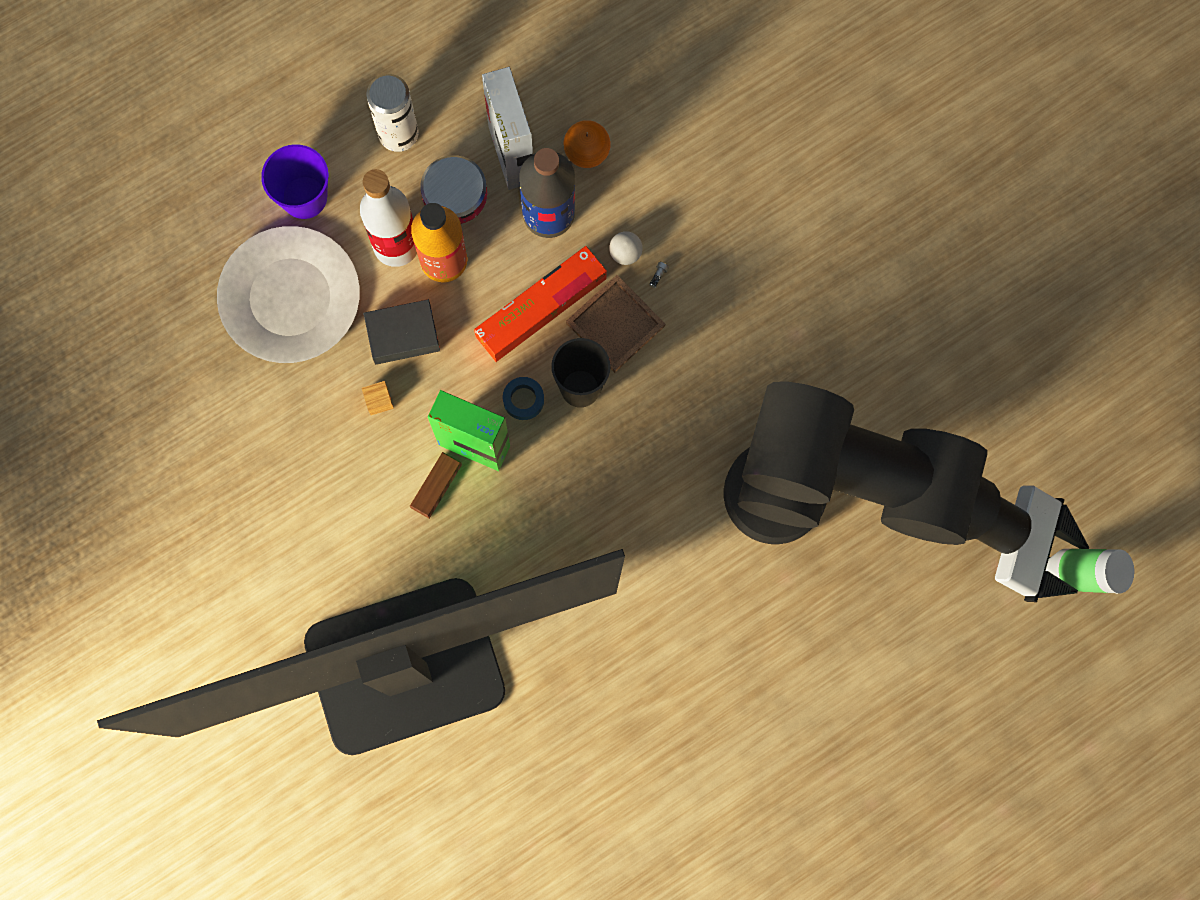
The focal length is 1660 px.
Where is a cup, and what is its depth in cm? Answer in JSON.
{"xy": [296, 180], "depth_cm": 216.8}
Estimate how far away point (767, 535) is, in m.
2.054
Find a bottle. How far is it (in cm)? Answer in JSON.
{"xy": [1093, 569], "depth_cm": 195.7}
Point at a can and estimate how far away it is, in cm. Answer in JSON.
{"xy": [392, 112], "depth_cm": 205.5}
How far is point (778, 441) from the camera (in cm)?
175.6
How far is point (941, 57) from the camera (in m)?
2.222
